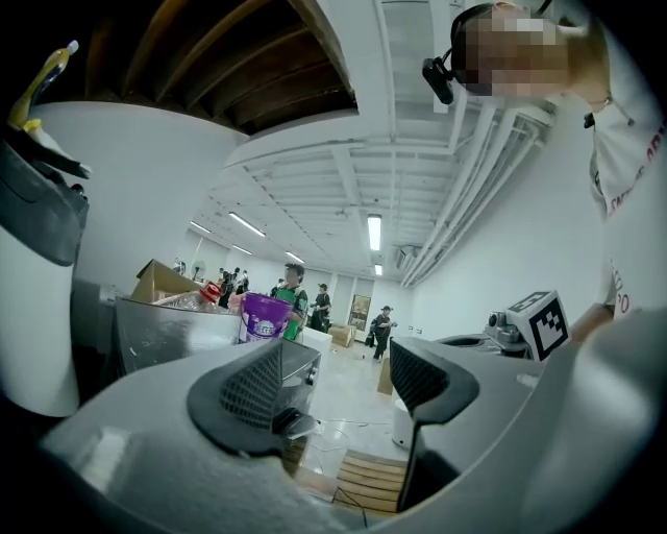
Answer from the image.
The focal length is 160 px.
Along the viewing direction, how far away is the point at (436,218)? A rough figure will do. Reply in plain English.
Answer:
The depth of the point at (436,218) is 2.1 m.
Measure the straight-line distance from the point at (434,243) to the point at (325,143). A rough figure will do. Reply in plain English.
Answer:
The point at (434,243) and the point at (325,143) are 2.3 m apart.
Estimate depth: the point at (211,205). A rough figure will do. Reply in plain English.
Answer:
Relative to the camera, the point at (211,205) sits at a depth of 3.4 m.
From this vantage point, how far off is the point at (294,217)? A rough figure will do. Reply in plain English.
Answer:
The camera's distance to the point at (294,217) comes out to 3.3 m.
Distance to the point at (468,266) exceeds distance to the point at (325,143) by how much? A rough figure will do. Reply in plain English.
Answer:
With the point at (325,143) set to zero depth, the point at (468,266) sits at 0.5 m.
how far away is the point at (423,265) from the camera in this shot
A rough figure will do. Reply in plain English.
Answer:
The photo places the point at (423,265) at a depth of 3.1 m.
